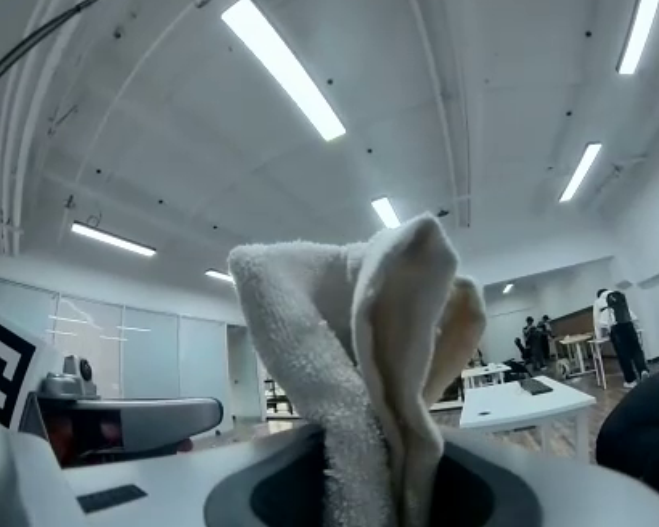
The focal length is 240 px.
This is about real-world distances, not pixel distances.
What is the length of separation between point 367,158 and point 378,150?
0.19m

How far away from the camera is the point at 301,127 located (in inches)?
104.53

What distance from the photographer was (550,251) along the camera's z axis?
3371 mm

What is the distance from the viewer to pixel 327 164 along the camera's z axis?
3.19 m

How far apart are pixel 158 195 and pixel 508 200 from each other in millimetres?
5616

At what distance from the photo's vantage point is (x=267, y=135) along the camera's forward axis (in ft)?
8.95

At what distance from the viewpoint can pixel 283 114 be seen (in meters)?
2.49

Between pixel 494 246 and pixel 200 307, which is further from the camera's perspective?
pixel 200 307

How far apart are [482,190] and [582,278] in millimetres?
3421

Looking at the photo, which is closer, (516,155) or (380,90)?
(380,90)

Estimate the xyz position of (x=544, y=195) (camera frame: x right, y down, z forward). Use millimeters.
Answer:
(3731, -1387, 3309)

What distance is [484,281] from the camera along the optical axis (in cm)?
384.3

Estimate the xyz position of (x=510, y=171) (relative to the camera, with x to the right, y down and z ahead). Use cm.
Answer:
(261.0, -149.0, 295.8)

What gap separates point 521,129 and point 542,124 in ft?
0.95

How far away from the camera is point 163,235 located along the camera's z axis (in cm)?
403.0

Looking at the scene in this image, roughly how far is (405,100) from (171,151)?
2.73 metres

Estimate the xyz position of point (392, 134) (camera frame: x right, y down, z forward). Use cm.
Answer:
(70.6, -156.9, 271.9)

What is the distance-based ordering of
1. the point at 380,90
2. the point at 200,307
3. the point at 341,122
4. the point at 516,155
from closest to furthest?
1. the point at 341,122
2. the point at 380,90
3. the point at 516,155
4. the point at 200,307

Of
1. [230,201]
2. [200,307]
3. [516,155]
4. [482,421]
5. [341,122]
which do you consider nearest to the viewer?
[482,421]

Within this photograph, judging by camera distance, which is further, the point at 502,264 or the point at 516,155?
the point at 502,264

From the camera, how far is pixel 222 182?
3.32 m

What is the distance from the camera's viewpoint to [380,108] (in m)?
2.41

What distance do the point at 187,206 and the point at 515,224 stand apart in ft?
18.81
